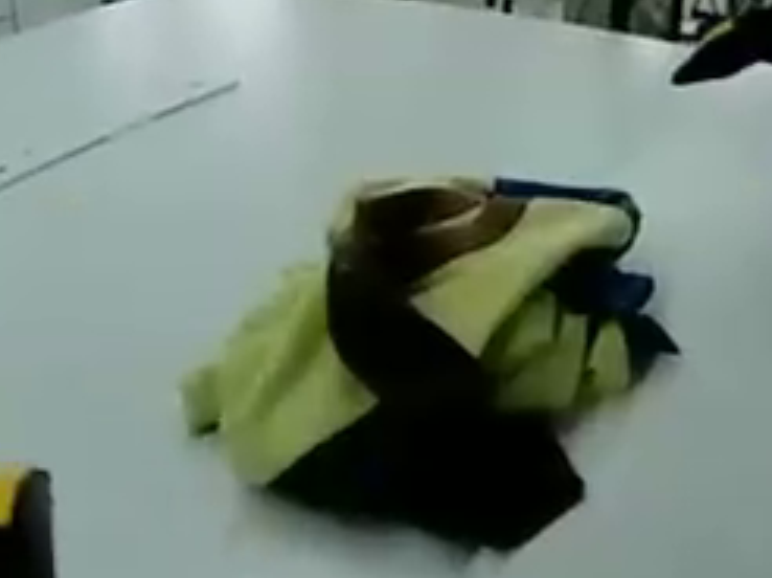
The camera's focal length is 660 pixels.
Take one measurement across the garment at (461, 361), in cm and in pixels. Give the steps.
Real size ~ 12.1 cm
Edges: (330, 246), (561, 449)
Size in pixels = sqrt((561 - 330)**2 + (449 - 246)**2) = 308 px
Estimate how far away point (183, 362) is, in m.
0.30
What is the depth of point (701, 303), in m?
0.34
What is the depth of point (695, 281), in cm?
35.9
